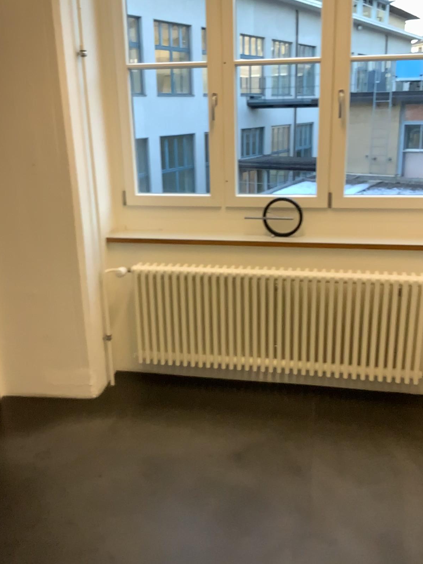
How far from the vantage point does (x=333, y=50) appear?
2931mm

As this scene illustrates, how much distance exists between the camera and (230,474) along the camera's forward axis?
2583mm

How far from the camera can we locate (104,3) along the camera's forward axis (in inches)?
121

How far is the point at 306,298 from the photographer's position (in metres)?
3.08

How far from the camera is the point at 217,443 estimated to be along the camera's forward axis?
282 cm

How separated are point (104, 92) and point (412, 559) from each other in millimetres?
2714

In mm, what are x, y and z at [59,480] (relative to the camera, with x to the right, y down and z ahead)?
(-683, 891, 2576)

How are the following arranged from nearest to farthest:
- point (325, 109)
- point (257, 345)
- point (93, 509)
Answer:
point (93, 509), point (325, 109), point (257, 345)

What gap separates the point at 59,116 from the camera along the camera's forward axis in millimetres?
2826

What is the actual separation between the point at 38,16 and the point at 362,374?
8.16ft

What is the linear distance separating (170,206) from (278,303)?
894 millimetres

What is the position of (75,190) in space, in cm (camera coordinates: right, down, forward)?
(-71, -48, 295)

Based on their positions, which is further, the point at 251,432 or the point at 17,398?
the point at 17,398

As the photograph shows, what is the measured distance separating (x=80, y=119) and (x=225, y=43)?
872 mm

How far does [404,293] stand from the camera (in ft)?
9.76

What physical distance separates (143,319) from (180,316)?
23 centimetres

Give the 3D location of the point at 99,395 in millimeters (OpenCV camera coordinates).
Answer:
(-651, 659, 3301)

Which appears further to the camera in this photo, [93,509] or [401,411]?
[401,411]

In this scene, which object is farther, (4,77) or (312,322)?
(312,322)

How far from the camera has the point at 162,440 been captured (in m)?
2.86

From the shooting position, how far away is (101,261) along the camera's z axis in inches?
134

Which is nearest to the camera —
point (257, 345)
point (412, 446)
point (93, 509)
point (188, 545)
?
point (188, 545)

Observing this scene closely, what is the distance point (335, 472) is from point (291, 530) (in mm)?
433
